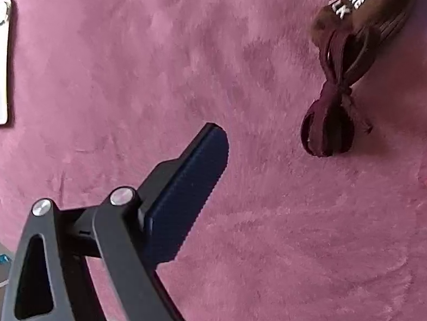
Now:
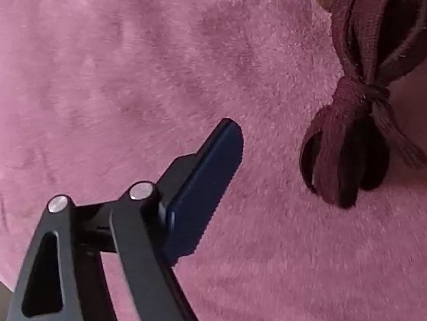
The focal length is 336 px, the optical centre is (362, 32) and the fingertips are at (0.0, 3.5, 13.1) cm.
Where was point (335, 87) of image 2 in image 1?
[321, 88]
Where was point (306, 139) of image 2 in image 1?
[304, 120]
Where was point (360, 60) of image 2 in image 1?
[334, 71]
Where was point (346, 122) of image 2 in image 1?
[326, 107]
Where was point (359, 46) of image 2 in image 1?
[333, 63]
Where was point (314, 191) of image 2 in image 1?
[309, 152]
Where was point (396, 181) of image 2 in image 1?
[360, 151]
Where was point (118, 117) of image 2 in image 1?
[183, 111]
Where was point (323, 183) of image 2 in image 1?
[314, 144]
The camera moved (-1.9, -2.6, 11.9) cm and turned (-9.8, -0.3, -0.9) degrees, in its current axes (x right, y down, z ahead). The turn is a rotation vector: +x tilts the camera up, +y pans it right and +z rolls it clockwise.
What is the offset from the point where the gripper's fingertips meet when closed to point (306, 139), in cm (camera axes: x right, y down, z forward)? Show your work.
Same point in image 1: (304, 120)
Lens distortion: small
Corrected for the turn = (304, 120) rotated by (9.8, 0.3, 0.9) degrees = (307, 60)
Parallax in y = 60 - 139 = -79 px
Pixels from centre = 60 - 32 = 28 px
Depth = (focal length · move down - pixels from centre · move ahead) / parallax = (336 · (-2.6) - 28 · 11.9) / (-79) = (-873.6 - 333.2) / (-79) = -1206.8 / (-79) = 15.3 cm
Right of the camera ≈ -2.7 cm
Down from the camera ≈ 5.1 cm
Offset = (right, down, depth) - fingertips = (-2.7, 5.1, 15.3) - (0.0, 3.5, 13.1) = (-2.7, 1.6, 2.2) cm
Would closing now pinch that exact spot? no
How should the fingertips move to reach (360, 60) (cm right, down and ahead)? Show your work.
Same point in image 1: (334, 71)
Lens distortion: small
Corrected for the turn = (334, 71) rotated by (9.8, 0.3, 0.9) degrees = (336, 13)
Parallax in y = 13 - 60 = -47 px
Pixels from centre = 13 - 32 = -19 px
Depth = (focal length · move down - pixels from centre · move ahead) / parallax = (336 · (-2.6) - (-19) · 11.9) / (-47) = (-873.6 - (-226.1)) / (-47) = -647.5 / (-47) = 13.8 cm
Right of the camera = (x - centre x) · depth / focal length = (360 - 362) · 13.8 / 336 = -0.1 cm
Down from the camera = (y - centre y) · depth / focal length = (60 - 32) · 13.8 / 336 = 1.2 cm
Offset = (right, down, depth) - fingertips = (-0.1, 1.2, 13.8) - (0.0, 3.5, 13.1) = (-0.1, -2.3, 0.7) cm
Would closing now pinch that exact spot? no
